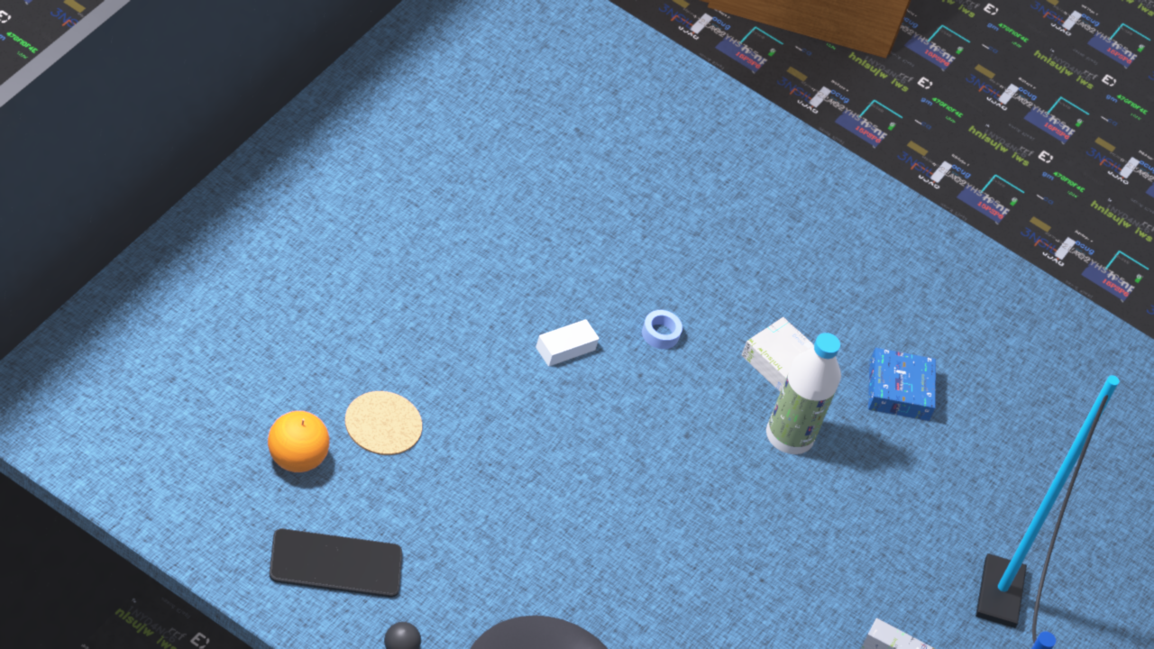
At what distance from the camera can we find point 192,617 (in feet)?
15.590

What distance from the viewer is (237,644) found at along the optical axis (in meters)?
4.737

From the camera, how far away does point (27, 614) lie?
440.1 centimetres

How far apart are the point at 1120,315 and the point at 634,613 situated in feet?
6.510

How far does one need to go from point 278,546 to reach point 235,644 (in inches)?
41.88

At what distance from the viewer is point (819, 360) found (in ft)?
12.589

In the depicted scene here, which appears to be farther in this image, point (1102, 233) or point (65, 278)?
point (1102, 233)

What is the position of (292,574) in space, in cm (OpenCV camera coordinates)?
(-33.1, 29.1, 368.7)

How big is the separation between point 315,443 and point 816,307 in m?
0.738

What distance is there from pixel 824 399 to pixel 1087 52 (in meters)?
2.212

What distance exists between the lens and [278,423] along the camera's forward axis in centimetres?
375.9

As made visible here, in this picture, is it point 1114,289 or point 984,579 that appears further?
point 1114,289

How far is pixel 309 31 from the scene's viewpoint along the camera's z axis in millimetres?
4079

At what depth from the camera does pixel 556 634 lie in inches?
145.72

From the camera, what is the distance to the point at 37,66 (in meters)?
3.457

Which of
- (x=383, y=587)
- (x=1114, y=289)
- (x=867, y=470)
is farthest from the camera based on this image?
(x=1114, y=289)

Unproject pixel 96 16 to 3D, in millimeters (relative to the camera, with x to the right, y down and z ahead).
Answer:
(-534, -342, 3520)
